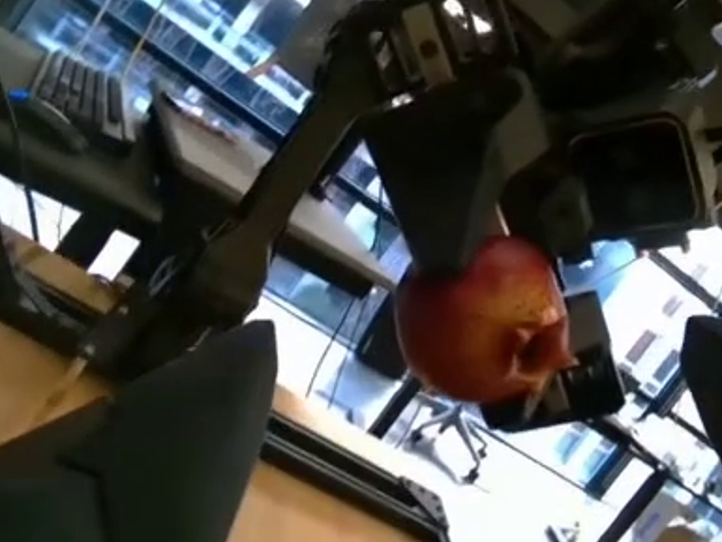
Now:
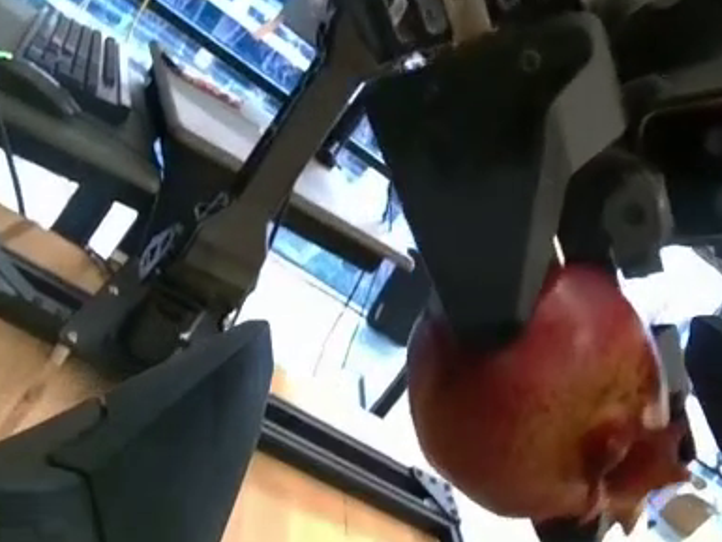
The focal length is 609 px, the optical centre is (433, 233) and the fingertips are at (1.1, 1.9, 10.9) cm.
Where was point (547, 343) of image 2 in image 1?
[481, 280]
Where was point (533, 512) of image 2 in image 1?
[475, 392]
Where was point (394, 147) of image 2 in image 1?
[393, 160]
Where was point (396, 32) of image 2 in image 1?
[385, 84]
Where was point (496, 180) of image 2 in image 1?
[452, 181]
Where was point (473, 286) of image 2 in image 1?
[433, 245]
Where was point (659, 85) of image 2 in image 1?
[582, 116]
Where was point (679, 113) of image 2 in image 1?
[596, 137]
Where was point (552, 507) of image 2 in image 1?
[487, 387]
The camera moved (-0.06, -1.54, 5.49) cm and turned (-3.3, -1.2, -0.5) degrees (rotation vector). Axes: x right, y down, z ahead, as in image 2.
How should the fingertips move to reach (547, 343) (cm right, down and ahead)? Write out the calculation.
Same point in image 1: (481, 280)
Lens distortion: small
With the camera's turn undone = (481, 280) rotated by (3.3, 1.2, 0.5) degrees = (493, 245)
Shift in y = 245 − 343 = -98 px
Pixels from centre = 245 − 233 = 12 px
Depth = (focal length × move down − pixels from centre × move ahead) ÷ shift = (609 × (-1.54) − 12 × 5.49) ÷ (-98) = (-937.86 − 65.88) ÷ (-98) = -1003.74 ÷ (-98) = 10.2 cm
Right of the camera = (x − centre x) × depth ÷ focal length = (547 − 433) × 10.2 ÷ 609 = 1.9 cm
Down from the camera = (y − centre y) × depth ÷ focal length = (343 − 233) × 10.2 ÷ 609 = 1.8 cm
Offset = (right, down, depth) − fingertips = (1.9, 1.8, 10.2) − (1.1, 1.9, 10.9) = (0.8, -0.1, -0.7) cm
Between the fingers? yes
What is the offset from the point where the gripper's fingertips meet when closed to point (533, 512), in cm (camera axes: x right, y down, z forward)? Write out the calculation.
Same point in image 1: (475, 392)
Lens distortion: small
With the camera's turn undone = (475, 392) rotated by (3.3, 1.2, 0.5) degrees = (486, 356)
Shift in y = 356 − 512 = -156 px
Pixels from centre = 356 − 233 = 123 px
Depth = (focal length × move down − pixels from centre × move ahead) ÷ shift = (609 × (-1.54) − 123 × 5.49) ÷ (-156) = (-937.86 − 675.27) ÷ (-156) = -1613.13 ÷ (-156) = 10.3 cm
Right of the camera = (x − centre x) × depth ÷ focal length = (533 − 433) × 10.3 ÷ 609 = 1.7 cm
Down from the camera = (y − centre y) × depth ÷ focal length = (512 − 233) × 10.3 ÷ 609 = 4.7 cm
Offset = (right, down, depth) − fingertips = (1.7, 4.7, 10.3) − (1.1, 1.9, 10.9) = (0.6, 2.8, -0.6) cm
Between the fingers? no
